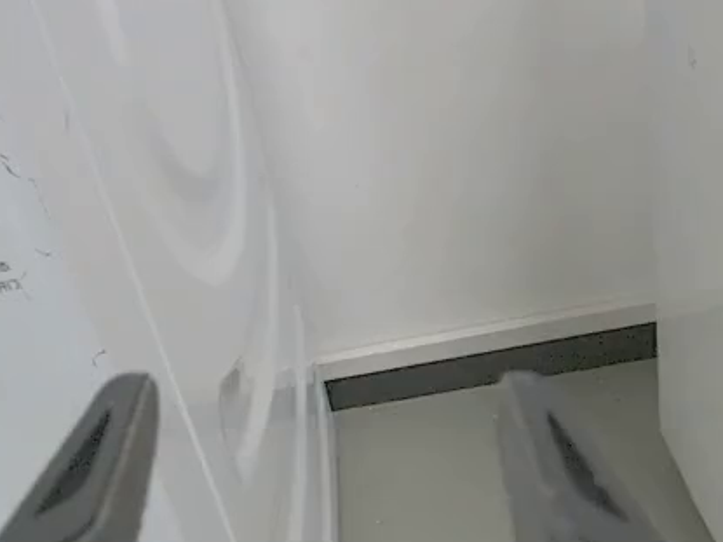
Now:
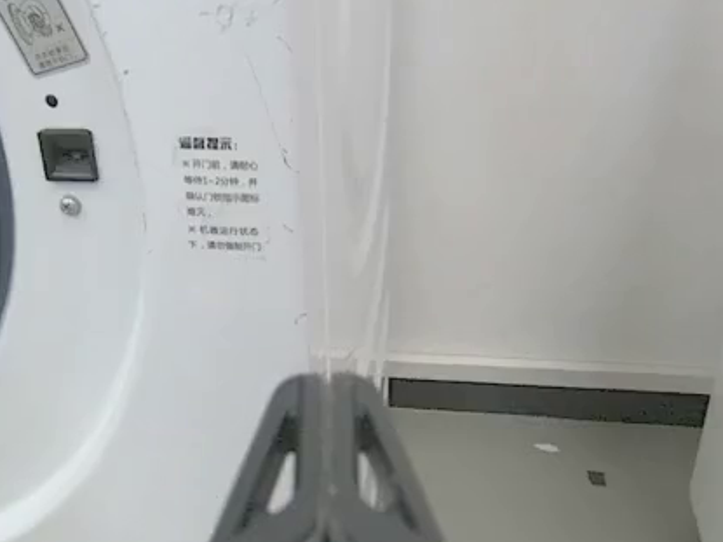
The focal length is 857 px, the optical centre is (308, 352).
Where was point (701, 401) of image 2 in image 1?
[648, 330]
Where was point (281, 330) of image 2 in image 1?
[80, 373]
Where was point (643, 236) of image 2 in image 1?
[548, 172]
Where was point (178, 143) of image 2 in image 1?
out of view
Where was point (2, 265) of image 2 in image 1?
out of view
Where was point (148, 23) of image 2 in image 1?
out of view
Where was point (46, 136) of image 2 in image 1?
out of view
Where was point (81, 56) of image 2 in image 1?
out of view
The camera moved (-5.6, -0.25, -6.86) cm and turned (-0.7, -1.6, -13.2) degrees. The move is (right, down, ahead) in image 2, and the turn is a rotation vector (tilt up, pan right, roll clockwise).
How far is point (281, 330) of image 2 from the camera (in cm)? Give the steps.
Same point in image 1: (80, 373)
Lens distortion: small
Corrected for the turn = (80, 373) rotated by (0.7, 1.6, 13.2) degrees = (108, 313)
Parallax in x = 108 − 281 = -173 px
Pixels from centre = 108 − 308 = -200 px
Depth = (focal length × move right − pixels from centre × move ahead) ÷ parallax = (857 × (-5.6) − (-200) × (-6.86)) ÷ (-173) = (-4799.2 − 1372) ÷ (-173) = -6171.2 ÷ (-173) = 35.7 cm
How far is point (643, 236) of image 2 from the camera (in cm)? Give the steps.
Same point in image 1: (548, 172)
Lens distortion: small
Corrected for the turn = (548, 172) rotated by (0.7, 1.6, 13.2) degrees = (611, 223)
Parallax in x = 611 − 643 = -32 px
Pixels from centre = 611 − 308 = 303 px
Depth = (focal length × move right − pixels from centre × move ahead) ÷ parallax = (857 × (-5.6) − 303 × (-6.86)) ÷ (-32) = (-4799.2 − (-2078.58)) ÷ (-32) = -2720.62 ÷ (-32) = 85.0 cm
